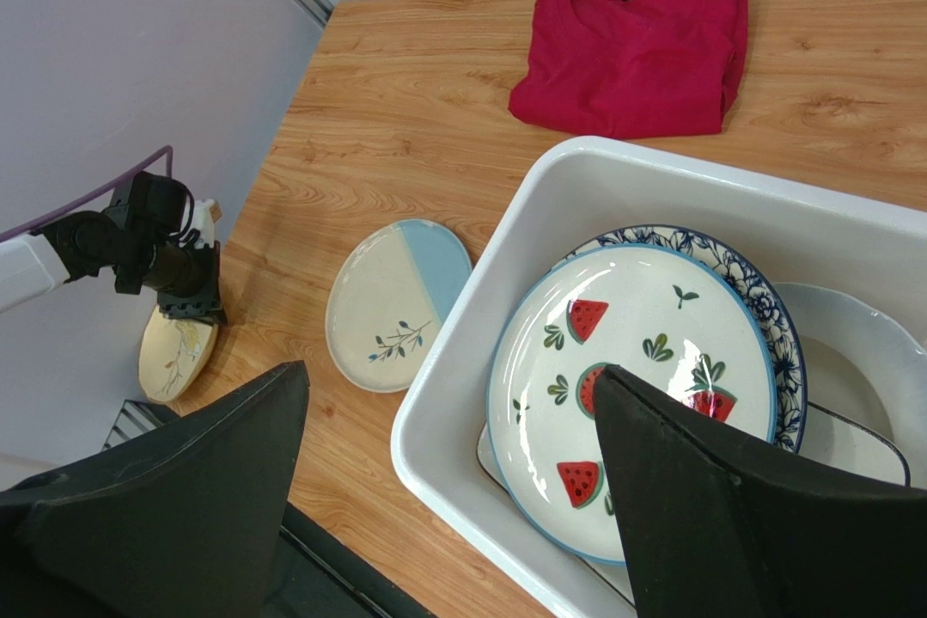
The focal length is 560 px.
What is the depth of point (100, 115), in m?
0.750
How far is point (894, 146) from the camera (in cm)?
43.6
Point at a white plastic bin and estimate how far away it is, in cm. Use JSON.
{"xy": [920, 262], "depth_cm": 29.4}
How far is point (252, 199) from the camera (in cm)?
87.4
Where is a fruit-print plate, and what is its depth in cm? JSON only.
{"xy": [633, 309], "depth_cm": 36.9}
